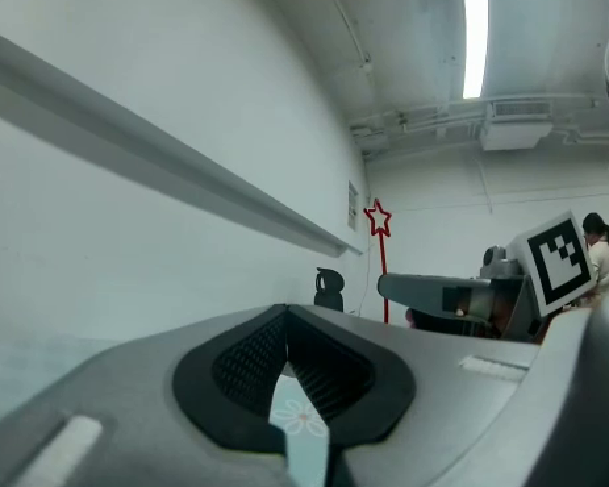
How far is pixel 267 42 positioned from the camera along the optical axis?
0.874 m

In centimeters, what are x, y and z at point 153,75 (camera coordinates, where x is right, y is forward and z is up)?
(-49.1, 39.4, 53.1)

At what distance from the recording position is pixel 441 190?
8.086 ft

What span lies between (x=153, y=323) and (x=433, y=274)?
283.4 cm

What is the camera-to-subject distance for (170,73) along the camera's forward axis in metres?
0.442

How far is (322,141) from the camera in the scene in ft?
5.249

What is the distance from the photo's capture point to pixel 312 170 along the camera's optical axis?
4.641 feet

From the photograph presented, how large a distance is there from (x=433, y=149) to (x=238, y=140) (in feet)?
9.943

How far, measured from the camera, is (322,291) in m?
1.166

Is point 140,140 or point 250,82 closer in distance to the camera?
point 140,140

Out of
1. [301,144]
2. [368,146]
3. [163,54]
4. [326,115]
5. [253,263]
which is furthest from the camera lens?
[368,146]

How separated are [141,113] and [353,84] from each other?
2.183 m

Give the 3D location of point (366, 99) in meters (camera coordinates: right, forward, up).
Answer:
(0.777, 1.941, 1.671)

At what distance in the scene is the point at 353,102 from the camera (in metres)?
2.004

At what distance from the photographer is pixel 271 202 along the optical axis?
3.577 ft

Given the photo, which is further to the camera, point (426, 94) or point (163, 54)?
point (426, 94)

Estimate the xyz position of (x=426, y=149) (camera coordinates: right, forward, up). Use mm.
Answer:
(1909, 2597, 1361)

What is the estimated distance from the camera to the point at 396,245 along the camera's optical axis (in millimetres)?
2674

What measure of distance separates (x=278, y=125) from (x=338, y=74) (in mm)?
1209

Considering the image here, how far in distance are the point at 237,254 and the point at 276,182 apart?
1.470 feet

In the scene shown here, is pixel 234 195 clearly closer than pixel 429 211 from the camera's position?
Yes

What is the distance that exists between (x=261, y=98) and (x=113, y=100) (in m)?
0.755

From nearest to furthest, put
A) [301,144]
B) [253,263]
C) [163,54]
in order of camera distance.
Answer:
[163,54] → [253,263] → [301,144]
